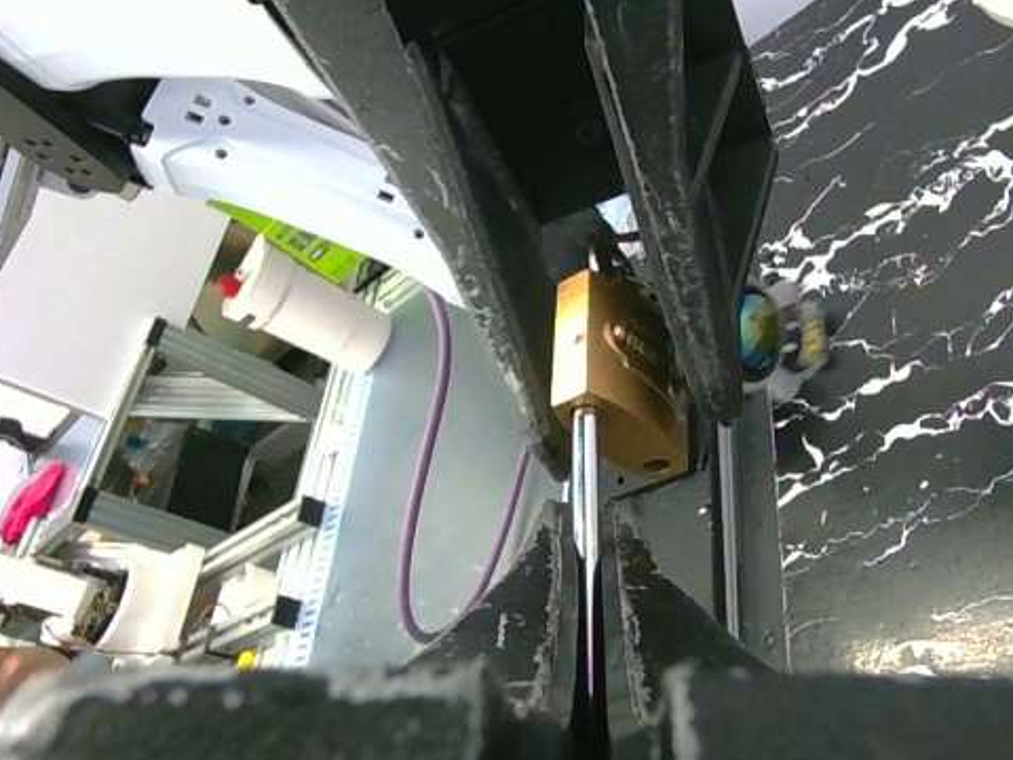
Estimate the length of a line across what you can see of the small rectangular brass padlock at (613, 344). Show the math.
Physical size ≈ 3.6 cm
Edge pixels: (608, 271), (624, 469)
Apparent size = √((624 - 608)² + (469 - 271)²) = 199 px
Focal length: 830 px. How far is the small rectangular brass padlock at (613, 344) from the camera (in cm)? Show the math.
Depth = focal length × physical size / apparent size = 830 × 3.6 / 199 = 15.0 cm
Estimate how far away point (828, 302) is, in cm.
47.8
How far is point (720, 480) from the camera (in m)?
0.483
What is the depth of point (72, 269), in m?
2.103
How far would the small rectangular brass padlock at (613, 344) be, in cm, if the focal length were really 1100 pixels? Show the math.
Depth = focal length × physical size / apparent size = 1100 × 3.6 / 199 = 19.9 cm
